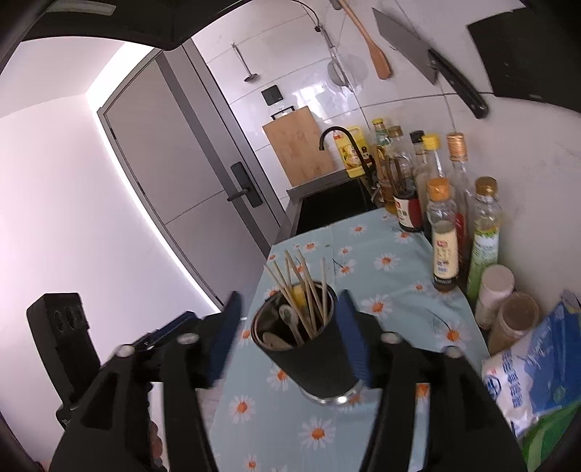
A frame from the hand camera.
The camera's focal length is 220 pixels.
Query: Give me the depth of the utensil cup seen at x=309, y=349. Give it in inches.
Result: Depth: 7.8 in.
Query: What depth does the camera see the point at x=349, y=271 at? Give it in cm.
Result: Close to 50.4 cm.
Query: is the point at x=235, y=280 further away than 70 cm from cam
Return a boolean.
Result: true
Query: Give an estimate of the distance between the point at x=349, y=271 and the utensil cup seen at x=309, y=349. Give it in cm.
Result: About 33.1 cm, straight-line.
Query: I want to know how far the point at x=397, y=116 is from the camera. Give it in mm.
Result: About 501 mm from the camera.
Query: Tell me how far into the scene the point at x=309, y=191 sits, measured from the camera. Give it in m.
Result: Looks like 1.140 m.
